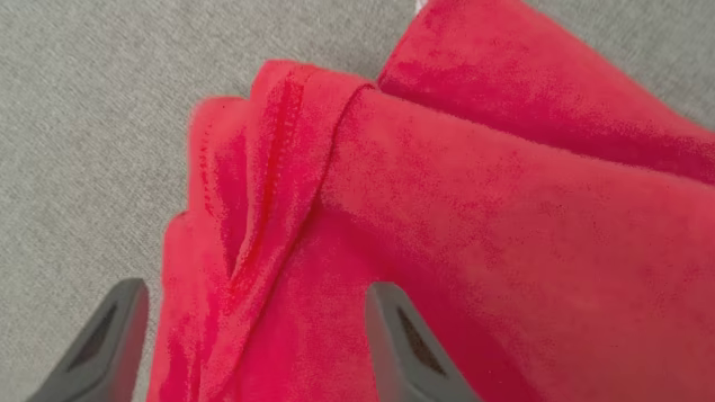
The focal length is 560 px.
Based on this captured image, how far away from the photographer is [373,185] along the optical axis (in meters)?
0.14

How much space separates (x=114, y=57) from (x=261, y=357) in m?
0.13

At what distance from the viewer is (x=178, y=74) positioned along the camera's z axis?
20.0 centimetres

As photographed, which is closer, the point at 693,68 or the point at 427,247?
the point at 427,247

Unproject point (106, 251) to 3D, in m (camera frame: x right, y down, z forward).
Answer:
(-0.097, 0.020, 0.202)

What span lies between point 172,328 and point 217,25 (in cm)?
11.2

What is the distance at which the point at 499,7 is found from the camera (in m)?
0.15

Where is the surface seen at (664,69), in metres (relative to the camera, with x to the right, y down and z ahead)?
(0.087, -0.038, 0.177)

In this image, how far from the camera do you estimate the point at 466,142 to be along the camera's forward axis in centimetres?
13.7

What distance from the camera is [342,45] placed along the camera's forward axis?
192mm

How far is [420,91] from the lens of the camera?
156 mm

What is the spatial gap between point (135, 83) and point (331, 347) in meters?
0.13

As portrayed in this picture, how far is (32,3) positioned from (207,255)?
15.2 cm

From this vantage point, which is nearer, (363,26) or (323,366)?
(323,366)

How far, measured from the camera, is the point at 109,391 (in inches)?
3.00

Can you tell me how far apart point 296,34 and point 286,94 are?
0.06 meters

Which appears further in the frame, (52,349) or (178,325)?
(52,349)

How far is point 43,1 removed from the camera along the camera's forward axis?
21.4cm

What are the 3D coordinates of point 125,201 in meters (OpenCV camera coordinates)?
(-0.088, 0.000, 0.201)

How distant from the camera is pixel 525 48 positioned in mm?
156

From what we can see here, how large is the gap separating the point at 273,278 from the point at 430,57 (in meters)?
0.07
